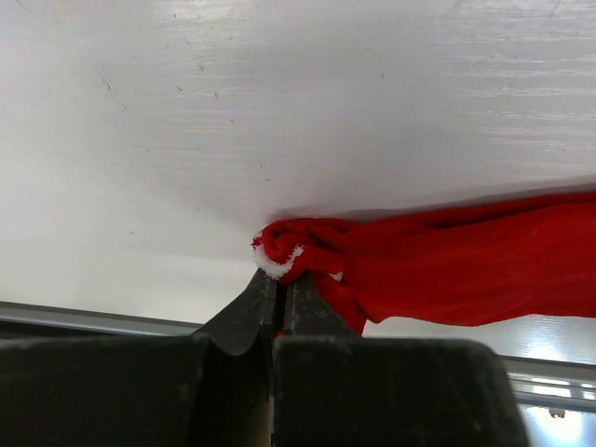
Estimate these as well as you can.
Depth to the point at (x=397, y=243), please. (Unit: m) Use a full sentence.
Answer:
The point at (x=397, y=243) appears at a camera distance of 0.133 metres.
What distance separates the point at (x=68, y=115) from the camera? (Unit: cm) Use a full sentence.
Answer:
The distance between the lens and the point at (x=68, y=115) is 11.7 centimetres.
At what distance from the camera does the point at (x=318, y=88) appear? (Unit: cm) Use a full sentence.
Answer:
Relative to the camera, the point at (x=318, y=88) sits at a depth of 9.6 centimetres.
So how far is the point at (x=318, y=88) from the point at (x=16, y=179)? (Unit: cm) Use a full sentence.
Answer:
From the point at (x=318, y=88) to the point at (x=16, y=179) it is 13.5 centimetres.
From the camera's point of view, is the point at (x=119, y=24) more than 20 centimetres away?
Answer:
no
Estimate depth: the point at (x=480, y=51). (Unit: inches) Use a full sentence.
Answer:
The range from the camera to the point at (x=480, y=51) is 3.3 inches.
